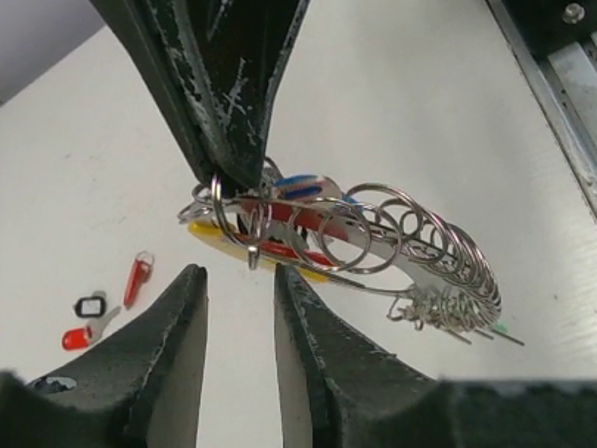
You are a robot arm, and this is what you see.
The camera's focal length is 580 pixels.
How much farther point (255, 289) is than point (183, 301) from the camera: 396 mm.
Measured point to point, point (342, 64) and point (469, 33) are 112 mm apart.
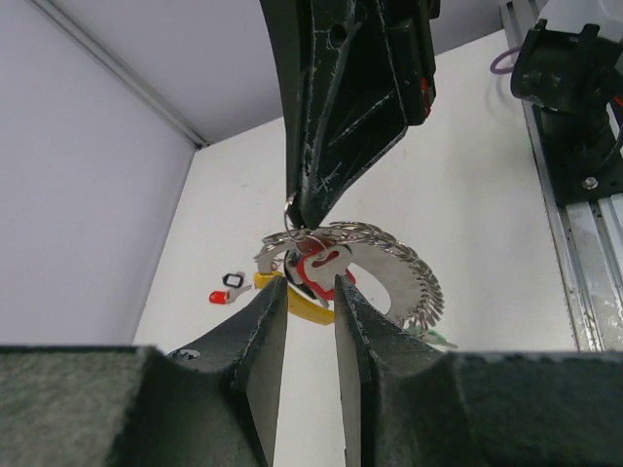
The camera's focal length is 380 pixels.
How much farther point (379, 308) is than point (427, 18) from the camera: 308 mm.
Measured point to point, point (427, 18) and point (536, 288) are 329 mm apart.
